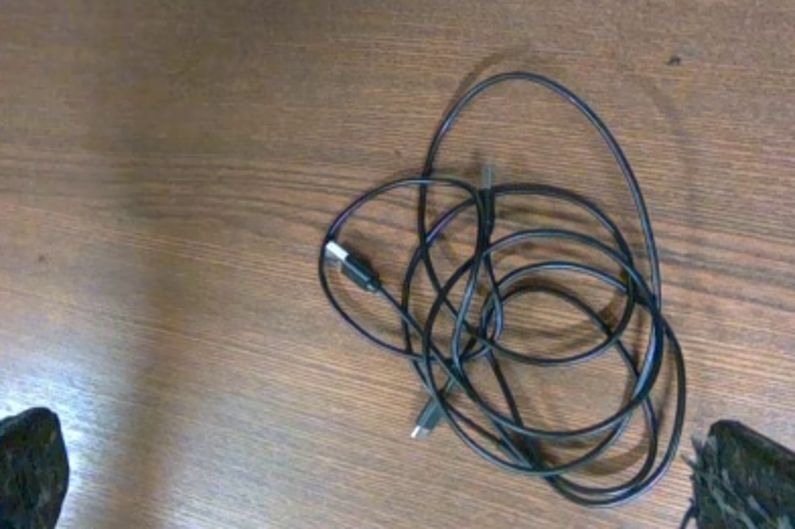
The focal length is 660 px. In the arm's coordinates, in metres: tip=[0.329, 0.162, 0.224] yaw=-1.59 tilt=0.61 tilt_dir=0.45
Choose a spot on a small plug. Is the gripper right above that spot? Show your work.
Small plug: pixel (355, 266)
Going straight down, the gripper lands at: (537, 332)
Offset right in the image ≈ -0.091 m
Offset up in the image ≈ 0.032 m
Image right, in the arm's axes = (cos(yaw), sin(yaw)) = (cos(-1.59), sin(-1.59)) = (-0.019, -1.000)
Image up, in the arm's axes = (-sin(yaw), cos(yaw)) = (1.000, -0.019)
Move = offset right × image right + offset up × image up = -0.091 × (-0.019, -1.000) + 0.032 × (1.000, -0.019) = (0.034, 0.090) m
Goal = tip + move = (0.329, 0.162) + (0.034, 0.090) = (0.363, 0.252) m
Length of the move = √(0.034² + 0.090²) = 0.096 m
Lined up (within 0.02 m)? 0.096 ≥ 0.02, so no
